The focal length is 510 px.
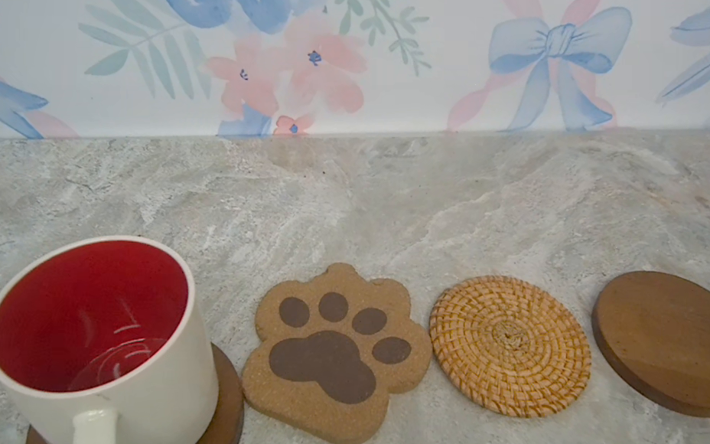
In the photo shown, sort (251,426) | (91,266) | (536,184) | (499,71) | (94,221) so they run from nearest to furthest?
(91,266), (251,426), (94,221), (536,184), (499,71)

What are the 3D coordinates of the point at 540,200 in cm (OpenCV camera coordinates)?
(16.5, -1.6, 44.9)

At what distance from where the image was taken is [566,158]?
498 millimetres

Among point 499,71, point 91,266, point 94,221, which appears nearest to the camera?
point 91,266

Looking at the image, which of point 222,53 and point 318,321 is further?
point 222,53

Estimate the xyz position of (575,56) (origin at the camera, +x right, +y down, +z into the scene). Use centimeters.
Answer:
(22.5, -15.4, 52.3)

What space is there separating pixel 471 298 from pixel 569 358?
74 millimetres

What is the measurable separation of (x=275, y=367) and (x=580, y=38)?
0.422 metres

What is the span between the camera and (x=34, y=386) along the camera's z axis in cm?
23.0

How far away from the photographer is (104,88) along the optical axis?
491 mm

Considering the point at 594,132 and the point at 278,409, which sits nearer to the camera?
the point at 278,409

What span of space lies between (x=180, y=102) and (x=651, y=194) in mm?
445

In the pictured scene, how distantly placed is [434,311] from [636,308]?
0.470ft

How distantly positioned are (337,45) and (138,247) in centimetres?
29.8

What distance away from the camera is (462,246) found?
0.402 metres

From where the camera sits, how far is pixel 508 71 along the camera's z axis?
52.4 centimetres

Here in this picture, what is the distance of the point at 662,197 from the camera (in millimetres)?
459

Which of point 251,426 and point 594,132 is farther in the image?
point 594,132

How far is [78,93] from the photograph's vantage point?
49.1cm

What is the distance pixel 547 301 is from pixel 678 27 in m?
0.340

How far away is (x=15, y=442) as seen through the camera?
0.278 meters

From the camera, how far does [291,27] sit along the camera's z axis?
47.8 centimetres

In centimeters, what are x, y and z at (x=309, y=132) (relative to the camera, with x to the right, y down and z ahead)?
(-4.5, -8.3, 53.7)
